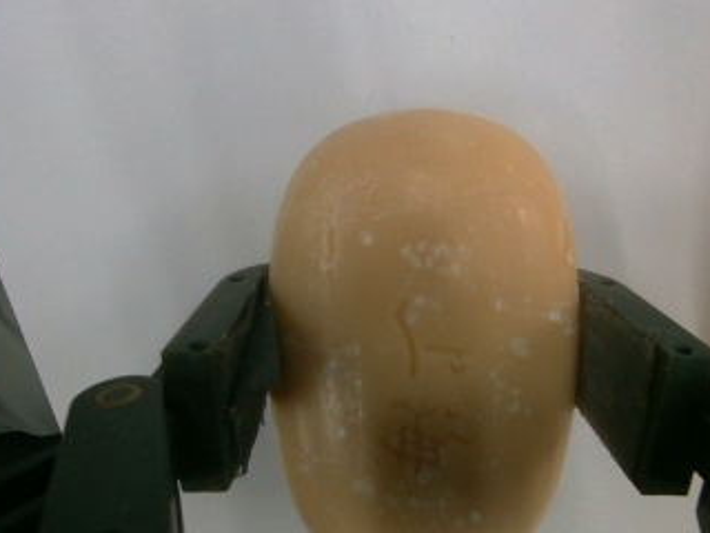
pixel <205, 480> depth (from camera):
6.8 cm
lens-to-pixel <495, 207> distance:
7.1 cm
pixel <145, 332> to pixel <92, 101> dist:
6.5 cm
